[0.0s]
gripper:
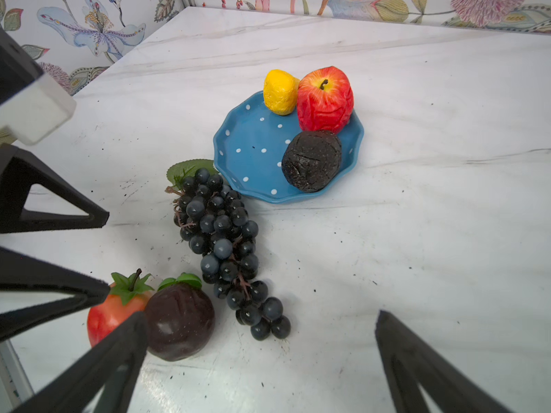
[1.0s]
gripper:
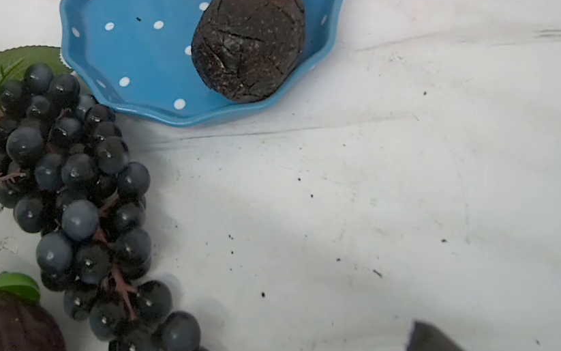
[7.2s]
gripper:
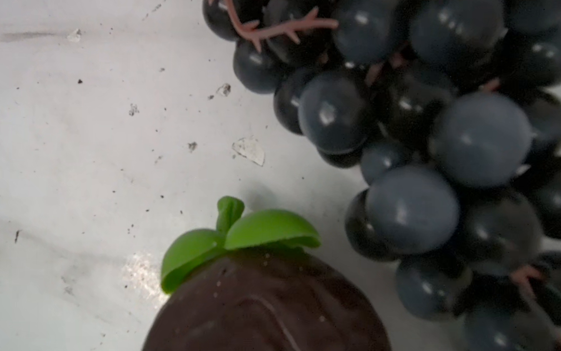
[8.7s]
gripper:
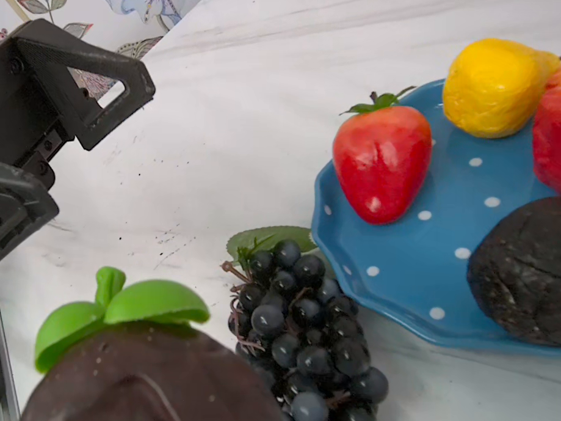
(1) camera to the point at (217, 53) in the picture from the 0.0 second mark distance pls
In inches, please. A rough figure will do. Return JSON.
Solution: {"estimate_in": 19}
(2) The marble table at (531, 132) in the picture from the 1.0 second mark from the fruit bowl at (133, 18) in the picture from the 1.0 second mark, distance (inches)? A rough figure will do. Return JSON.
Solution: {"estimate_in": 10}
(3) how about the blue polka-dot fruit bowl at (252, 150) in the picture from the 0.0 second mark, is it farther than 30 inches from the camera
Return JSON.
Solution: {"estimate": false}
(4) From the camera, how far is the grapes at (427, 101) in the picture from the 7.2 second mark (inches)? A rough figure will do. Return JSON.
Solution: {"estimate_in": 3}
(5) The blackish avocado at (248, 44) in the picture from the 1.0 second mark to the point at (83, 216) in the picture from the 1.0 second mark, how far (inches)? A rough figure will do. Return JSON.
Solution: {"estimate_in": 5}
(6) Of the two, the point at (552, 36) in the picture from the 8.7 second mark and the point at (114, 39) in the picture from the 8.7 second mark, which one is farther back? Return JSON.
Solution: {"estimate": "point at (114, 39) in the picture from the 8.7 second mark"}
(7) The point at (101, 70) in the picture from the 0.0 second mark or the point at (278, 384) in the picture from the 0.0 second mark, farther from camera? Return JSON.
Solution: {"estimate": "point at (101, 70) in the picture from the 0.0 second mark"}
